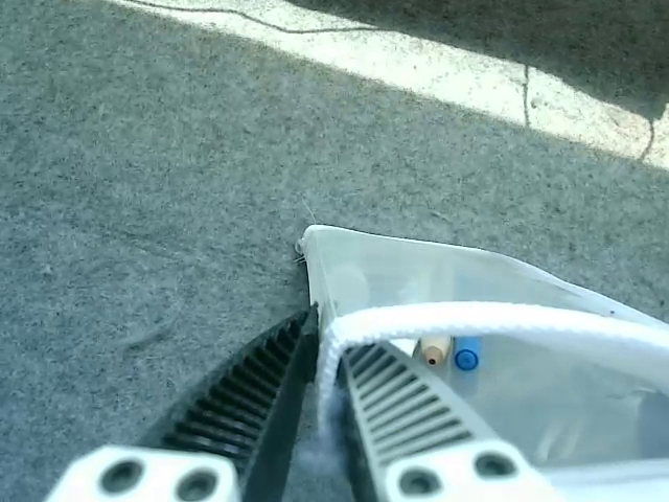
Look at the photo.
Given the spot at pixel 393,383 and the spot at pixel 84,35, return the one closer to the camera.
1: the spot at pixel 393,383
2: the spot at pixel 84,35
1
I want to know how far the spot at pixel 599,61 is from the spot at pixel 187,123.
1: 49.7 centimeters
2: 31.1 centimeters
2
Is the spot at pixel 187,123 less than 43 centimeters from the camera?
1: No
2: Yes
2
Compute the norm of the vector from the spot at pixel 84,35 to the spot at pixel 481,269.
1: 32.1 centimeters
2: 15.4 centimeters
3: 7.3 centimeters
1
